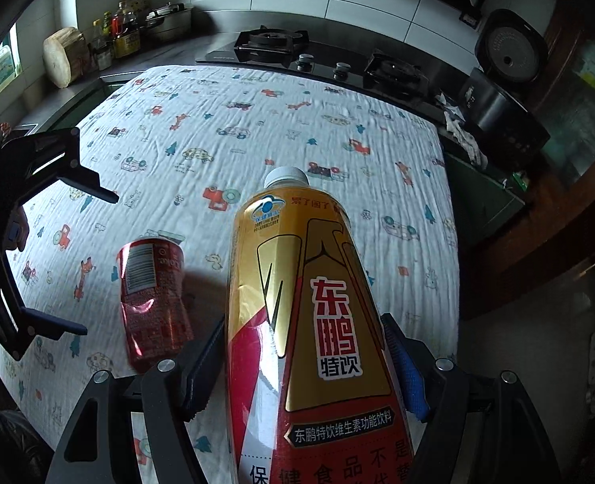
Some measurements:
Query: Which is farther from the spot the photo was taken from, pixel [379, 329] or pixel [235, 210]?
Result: pixel [235, 210]
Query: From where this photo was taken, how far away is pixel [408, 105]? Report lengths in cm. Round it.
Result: around 54 centimeters
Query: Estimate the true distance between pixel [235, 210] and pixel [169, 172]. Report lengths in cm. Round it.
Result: around 12 centimeters
